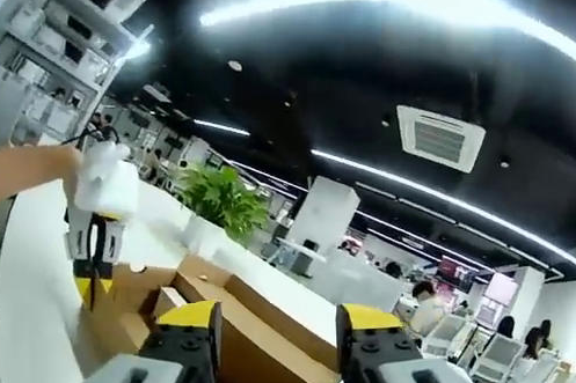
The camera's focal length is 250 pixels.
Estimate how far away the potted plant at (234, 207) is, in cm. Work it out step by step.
Physical size ~ 25.1 cm
Edge pixels: (194, 212), (264, 205)
Apparent size = sqrt((264 - 194)**2 + (212 - 205)**2) = 70 px
Depth = focal length * physical size / apparent size = 250 * 25.1 / 70 = 89.6 cm
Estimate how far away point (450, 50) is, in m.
1.280
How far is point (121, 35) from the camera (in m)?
1.554
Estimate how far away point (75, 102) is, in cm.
165.9
